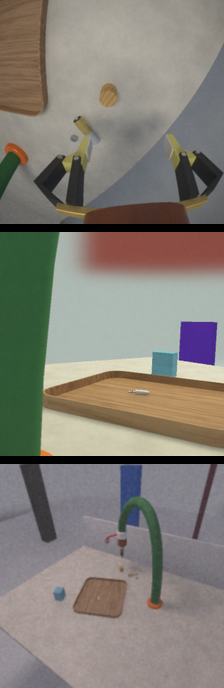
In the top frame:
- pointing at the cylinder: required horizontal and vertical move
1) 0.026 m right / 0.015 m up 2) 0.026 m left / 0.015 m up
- 2
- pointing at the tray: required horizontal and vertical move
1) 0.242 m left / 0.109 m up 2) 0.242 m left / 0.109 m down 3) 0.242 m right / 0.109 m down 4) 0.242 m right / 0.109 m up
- 1
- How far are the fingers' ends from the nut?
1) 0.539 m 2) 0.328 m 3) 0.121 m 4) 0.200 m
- 4
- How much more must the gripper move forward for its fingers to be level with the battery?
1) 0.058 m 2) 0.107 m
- 2
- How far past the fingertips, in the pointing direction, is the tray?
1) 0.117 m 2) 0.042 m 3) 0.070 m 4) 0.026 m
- 1
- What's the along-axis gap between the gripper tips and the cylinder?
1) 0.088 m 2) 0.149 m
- 1
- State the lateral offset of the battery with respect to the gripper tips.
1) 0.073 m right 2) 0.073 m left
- 2
